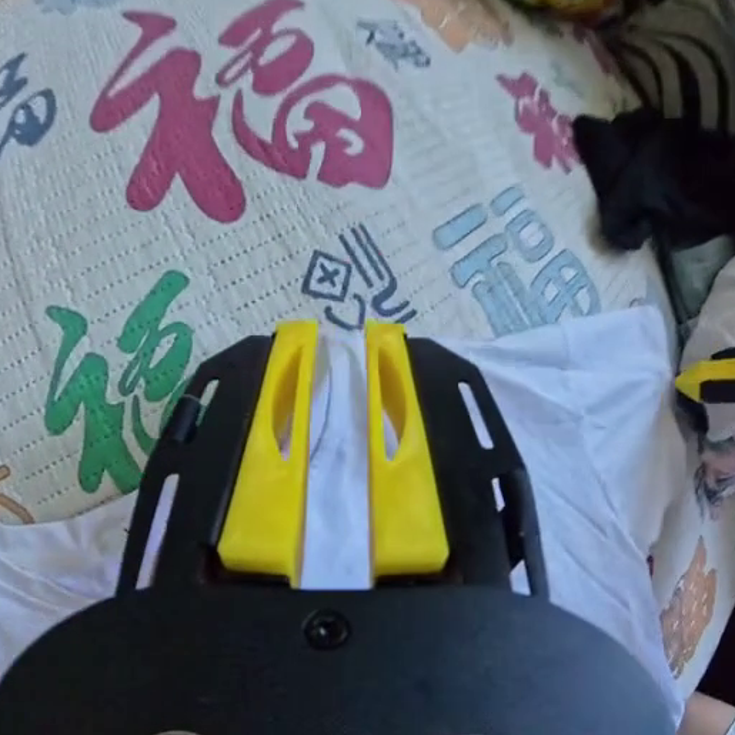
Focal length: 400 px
camera depth of the surface at [120, 69] ... 21 cm
nearest pick (the surface at [46, 488], the surface at [401, 97]) ... The surface at [46, 488]
camera range to the surface at [140, 308] ... 20 cm
the surface at [537, 6] depth from viewpoint ... 43 cm
the surface at [494, 127] depth ... 34 cm
depth reading for the surface at [373, 260] ... 26 cm
